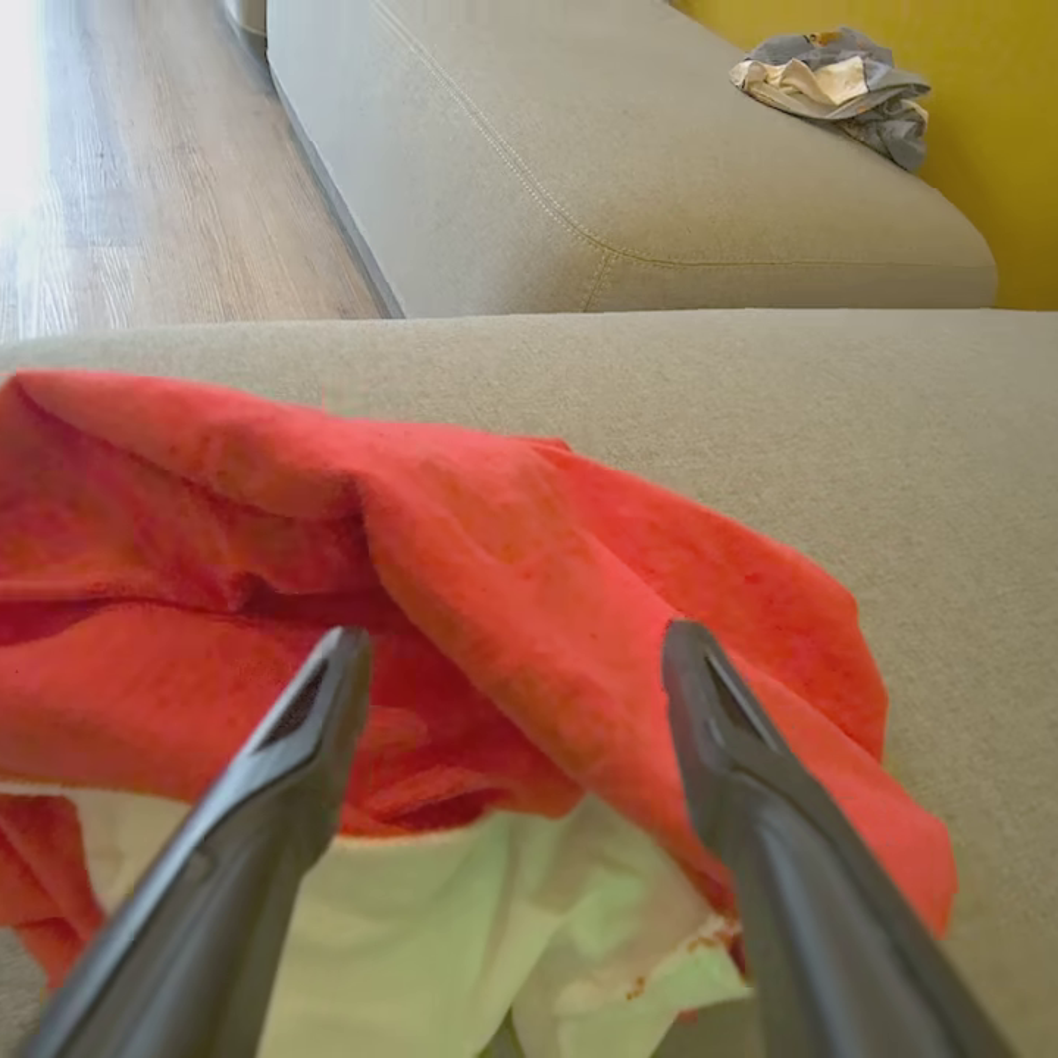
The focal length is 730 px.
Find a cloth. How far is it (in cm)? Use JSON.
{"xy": [826, 75], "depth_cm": 73.3}
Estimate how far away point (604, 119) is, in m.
0.659
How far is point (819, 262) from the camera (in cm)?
62.0
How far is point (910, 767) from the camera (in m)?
0.256
